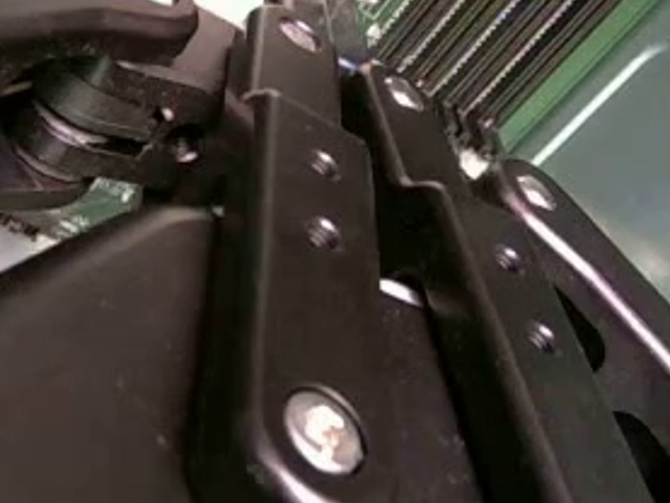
Looking at pixel (x=238, y=458) and pixel (x=383, y=209), the camera sits closer to pixel (x=238, y=458).
The Euclidean distance from pixel (x=480, y=347) to pixel (x=303, y=163) measures 1 in.
From the lens, pixel (x=480, y=347) is about 4 in away.
The distance between the lens and pixel (x=656, y=66) is 8 in.
From the look of it, pixel (x=303, y=163) is 4 in from the camera.
